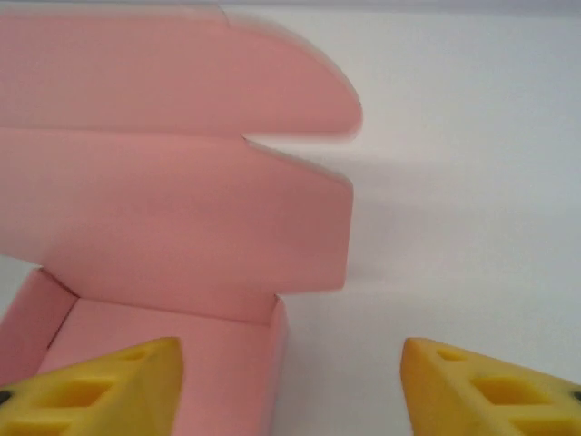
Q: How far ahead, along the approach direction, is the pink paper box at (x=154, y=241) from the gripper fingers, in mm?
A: 62 millimetres.
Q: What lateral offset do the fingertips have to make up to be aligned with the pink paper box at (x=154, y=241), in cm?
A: 6.0 centimetres left.
